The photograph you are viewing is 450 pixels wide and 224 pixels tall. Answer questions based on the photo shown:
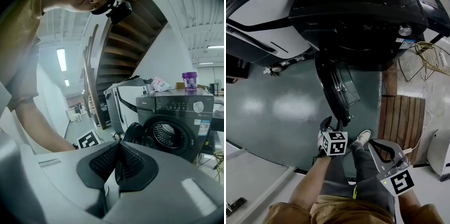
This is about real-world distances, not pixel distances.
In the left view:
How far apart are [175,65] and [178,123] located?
5.203ft

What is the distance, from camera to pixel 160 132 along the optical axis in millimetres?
726

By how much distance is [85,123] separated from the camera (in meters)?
2.89

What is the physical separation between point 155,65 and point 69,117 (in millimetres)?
4661

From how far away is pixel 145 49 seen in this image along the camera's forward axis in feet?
3.89

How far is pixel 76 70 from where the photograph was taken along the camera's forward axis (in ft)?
8.67

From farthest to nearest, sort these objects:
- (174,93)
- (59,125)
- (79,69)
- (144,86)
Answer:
(79,69)
(59,125)
(144,86)
(174,93)

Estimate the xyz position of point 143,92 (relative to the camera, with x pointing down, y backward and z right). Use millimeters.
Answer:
(-281, -858, 453)

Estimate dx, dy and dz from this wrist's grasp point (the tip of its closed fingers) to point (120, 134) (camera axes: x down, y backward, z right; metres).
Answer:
(0.387, -1.121, 0.160)

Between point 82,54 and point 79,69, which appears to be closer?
point 82,54

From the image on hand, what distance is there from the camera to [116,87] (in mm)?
916

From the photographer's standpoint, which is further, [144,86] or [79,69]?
[79,69]

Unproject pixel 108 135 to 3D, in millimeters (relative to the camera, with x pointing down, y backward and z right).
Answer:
(587, -1591, -98)

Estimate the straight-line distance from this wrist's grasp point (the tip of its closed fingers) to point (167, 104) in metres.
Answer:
0.44

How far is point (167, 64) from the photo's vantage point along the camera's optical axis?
3.307ft

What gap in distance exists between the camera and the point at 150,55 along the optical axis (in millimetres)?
1208

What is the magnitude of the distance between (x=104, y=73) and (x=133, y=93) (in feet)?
3.55

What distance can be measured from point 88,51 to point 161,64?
1.82 meters

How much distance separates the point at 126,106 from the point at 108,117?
4.768ft

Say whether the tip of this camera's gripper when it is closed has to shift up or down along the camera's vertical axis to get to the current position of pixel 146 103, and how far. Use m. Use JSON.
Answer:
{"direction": "up", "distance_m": 0.121}

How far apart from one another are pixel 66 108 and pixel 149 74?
448.8 cm

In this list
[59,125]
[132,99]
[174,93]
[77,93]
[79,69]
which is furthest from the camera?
[77,93]

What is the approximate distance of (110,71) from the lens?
1.54 m

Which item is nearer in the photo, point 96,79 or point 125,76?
point 96,79

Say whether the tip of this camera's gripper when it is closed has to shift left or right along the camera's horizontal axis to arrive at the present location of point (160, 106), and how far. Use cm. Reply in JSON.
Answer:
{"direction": "right", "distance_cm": 33.3}

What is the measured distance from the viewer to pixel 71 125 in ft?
10.20

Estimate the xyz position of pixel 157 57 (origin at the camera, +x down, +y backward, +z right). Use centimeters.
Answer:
(-135.7, -110.1, 109.7)
